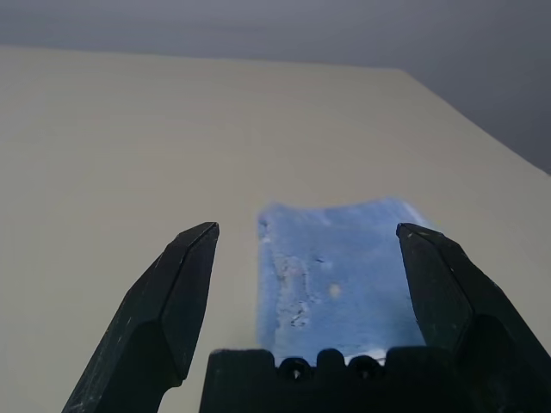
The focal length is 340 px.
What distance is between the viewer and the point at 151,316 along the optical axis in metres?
0.080

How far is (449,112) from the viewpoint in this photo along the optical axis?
621mm

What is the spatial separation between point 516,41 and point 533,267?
37.92 inches

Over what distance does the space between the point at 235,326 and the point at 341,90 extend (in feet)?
2.025

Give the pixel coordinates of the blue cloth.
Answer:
(339,275)

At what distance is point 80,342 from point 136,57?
86.6 cm

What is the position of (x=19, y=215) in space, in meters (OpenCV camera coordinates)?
(-0.216, 0.007, 0.289)

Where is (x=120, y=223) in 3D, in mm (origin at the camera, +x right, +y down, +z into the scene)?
(-128, 13, 287)

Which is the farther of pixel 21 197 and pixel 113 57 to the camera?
pixel 113 57

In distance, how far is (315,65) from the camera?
923 millimetres

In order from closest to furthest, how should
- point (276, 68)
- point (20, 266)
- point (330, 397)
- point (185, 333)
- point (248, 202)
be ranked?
point (330, 397)
point (185, 333)
point (20, 266)
point (248, 202)
point (276, 68)

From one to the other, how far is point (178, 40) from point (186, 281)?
877mm

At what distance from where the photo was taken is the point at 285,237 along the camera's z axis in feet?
0.738

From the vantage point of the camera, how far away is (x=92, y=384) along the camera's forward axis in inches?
2.63

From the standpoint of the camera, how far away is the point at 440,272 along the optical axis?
0.317 feet

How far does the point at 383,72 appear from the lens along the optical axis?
0.901 meters

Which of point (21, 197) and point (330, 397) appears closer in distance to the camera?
point (330, 397)

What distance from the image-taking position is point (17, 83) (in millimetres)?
630
